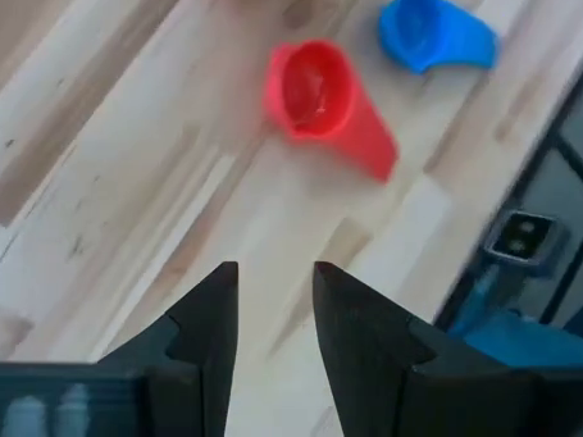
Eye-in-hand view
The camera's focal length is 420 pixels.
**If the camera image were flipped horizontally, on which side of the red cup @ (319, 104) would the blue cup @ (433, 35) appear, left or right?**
left

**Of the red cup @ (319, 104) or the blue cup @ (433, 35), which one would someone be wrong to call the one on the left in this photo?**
the blue cup

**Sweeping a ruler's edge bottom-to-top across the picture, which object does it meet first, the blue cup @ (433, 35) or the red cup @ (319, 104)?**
the red cup

